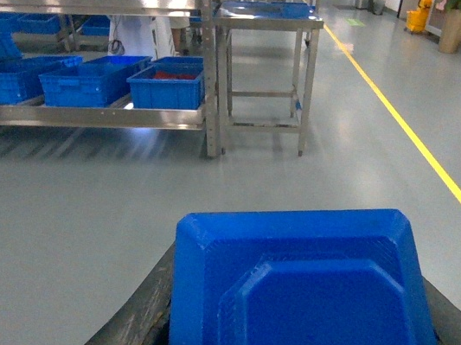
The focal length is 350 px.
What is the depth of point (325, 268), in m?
0.06
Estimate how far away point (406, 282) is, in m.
0.06
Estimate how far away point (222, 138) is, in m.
2.02
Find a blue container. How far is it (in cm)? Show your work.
Location: (316, 284)
Edge pixels: (173, 285), (422, 285)
Size in pixels = 422 - 173 = 249 px
Real size ≈ 4.7 cm
Distance = focal length × real size / size in pixels = 350 × 4.7 / 249 = 6.6 cm
